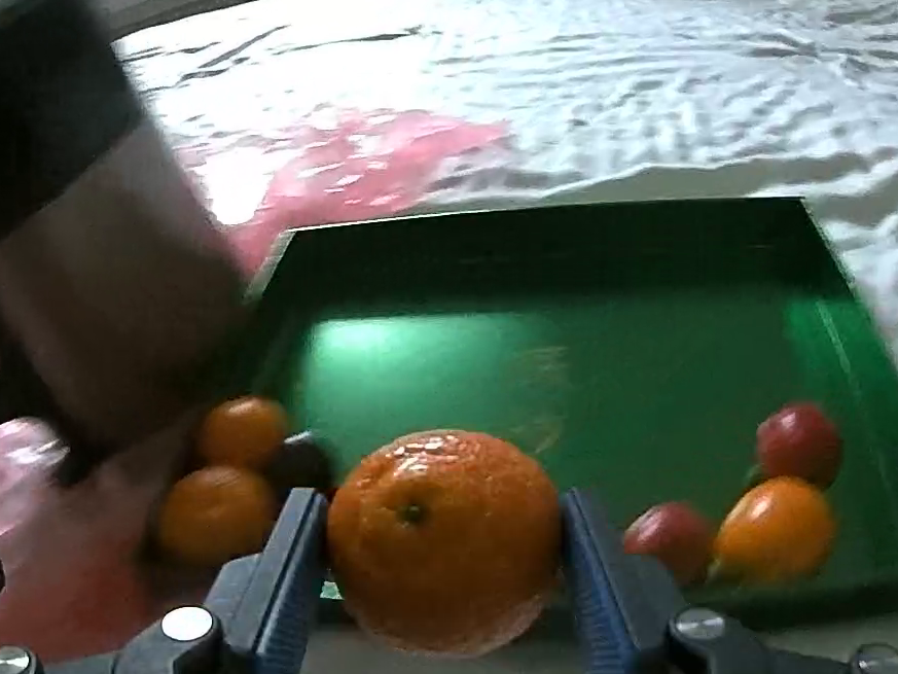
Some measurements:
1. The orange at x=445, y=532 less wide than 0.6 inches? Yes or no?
no
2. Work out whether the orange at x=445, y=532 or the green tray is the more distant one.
the green tray
